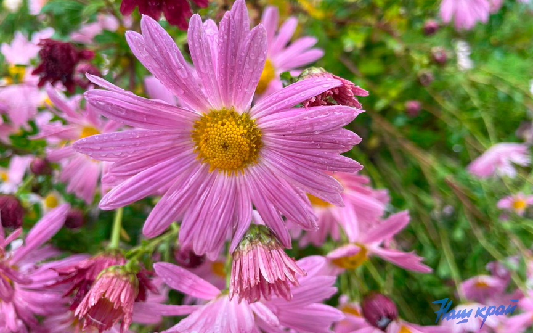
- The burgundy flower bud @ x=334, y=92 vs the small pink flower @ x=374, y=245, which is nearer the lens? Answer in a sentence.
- Of the burgundy flower bud @ x=334, y=92 and the small pink flower @ x=374, y=245, the lower depth value goes to the burgundy flower bud.
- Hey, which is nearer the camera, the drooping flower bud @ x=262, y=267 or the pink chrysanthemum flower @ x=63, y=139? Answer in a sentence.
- Of the two, the drooping flower bud @ x=262, y=267 and the pink chrysanthemum flower @ x=63, y=139, the one nearest the camera is the drooping flower bud.
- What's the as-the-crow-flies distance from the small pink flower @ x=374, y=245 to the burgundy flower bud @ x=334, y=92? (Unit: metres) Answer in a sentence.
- Between the small pink flower @ x=374, y=245 and the burgundy flower bud @ x=334, y=92, the distance is 0.078 meters.
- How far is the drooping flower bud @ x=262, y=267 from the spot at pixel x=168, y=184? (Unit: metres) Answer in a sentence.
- The drooping flower bud @ x=262, y=267 and the spot at pixel x=168, y=184 sit about 0.038 meters from each other.
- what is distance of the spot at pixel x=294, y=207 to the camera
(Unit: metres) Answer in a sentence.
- The spot at pixel x=294, y=207 has a depth from the camera of 0.139 meters.
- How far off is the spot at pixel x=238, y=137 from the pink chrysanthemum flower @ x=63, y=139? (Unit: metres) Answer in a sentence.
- The pink chrysanthemum flower @ x=63, y=139 and the spot at pixel x=238, y=137 sit about 0.082 meters from each other.
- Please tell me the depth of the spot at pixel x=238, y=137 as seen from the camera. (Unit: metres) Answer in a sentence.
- By my estimate, the spot at pixel x=238, y=137 is 0.148 meters from the camera.
